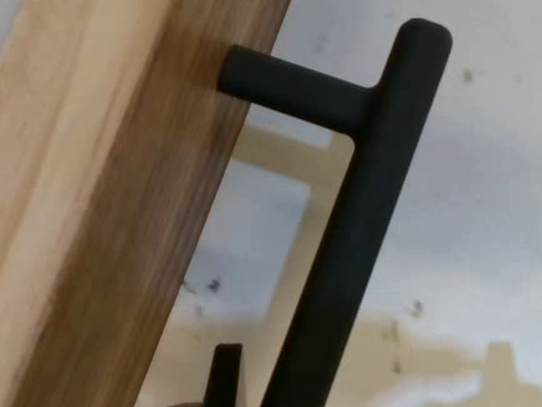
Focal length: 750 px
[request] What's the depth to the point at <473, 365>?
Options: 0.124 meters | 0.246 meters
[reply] 0.246 meters
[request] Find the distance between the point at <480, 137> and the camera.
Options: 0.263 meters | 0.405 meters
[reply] 0.263 meters
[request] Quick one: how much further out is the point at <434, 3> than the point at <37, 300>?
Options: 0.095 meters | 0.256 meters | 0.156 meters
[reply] 0.156 meters
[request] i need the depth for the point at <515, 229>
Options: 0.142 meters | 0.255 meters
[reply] 0.255 meters
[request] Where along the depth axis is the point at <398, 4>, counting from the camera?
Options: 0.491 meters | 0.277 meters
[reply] 0.277 meters
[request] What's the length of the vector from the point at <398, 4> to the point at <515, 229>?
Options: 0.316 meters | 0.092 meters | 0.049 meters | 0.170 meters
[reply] 0.092 meters
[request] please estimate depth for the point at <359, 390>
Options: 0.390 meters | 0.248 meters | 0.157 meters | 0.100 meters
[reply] 0.248 meters
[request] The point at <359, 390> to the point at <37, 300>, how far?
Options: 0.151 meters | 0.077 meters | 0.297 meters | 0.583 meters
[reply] 0.151 meters
